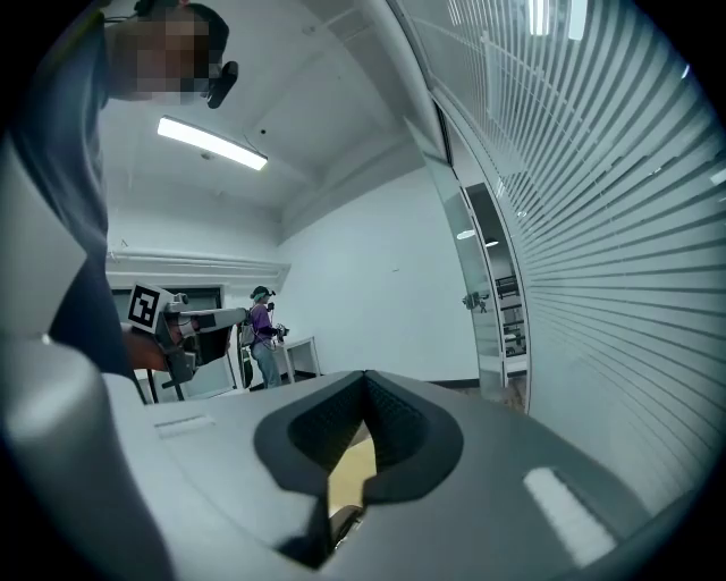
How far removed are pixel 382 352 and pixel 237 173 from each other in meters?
3.34

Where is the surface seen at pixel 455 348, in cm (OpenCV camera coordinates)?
(94.5, 63.8, 159.8)

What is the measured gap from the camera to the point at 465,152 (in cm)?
138.8

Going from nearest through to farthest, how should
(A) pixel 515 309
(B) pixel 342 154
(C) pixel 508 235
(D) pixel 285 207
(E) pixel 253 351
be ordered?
(C) pixel 508 235 < (A) pixel 515 309 < (E) pixel 253 351 < (B) pixel 342 154 < (D) pixel 285 207

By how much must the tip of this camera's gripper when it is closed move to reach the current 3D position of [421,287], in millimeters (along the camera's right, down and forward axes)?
(619, -51, 1673)

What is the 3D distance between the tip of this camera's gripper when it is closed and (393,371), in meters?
2.11

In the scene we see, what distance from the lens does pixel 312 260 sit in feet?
8.53

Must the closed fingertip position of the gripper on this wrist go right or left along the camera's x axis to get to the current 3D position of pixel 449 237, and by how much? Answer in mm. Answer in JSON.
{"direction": "right", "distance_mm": 882}

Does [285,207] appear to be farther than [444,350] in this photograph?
Yes

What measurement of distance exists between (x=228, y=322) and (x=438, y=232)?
1861 millimetres

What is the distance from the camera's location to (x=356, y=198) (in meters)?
2.18

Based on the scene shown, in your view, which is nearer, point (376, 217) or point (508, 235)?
point (508, 235)

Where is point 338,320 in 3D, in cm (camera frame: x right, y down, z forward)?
(-35.9, 46.3, 234.9)

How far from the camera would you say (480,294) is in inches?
34.81

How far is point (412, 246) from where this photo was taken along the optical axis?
1.82 meters

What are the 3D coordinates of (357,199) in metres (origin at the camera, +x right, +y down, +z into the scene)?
(-0.087, -1.197, 2.166)

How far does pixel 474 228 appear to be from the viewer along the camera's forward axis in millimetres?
1432

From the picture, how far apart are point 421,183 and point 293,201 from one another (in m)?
2.35

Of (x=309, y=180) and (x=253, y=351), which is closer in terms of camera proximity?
(x=253, y=351)

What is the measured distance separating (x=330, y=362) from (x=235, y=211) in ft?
9.95

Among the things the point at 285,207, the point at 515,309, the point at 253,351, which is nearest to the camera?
the point at 515,309

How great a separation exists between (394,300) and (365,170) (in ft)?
5.89

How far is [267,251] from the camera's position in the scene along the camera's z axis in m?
2.92

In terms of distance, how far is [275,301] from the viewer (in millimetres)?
3042

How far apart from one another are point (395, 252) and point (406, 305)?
62.0 cm

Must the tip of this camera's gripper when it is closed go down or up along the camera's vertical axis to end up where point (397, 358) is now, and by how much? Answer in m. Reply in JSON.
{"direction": "down", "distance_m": 0.781}

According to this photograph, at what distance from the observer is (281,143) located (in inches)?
70.60
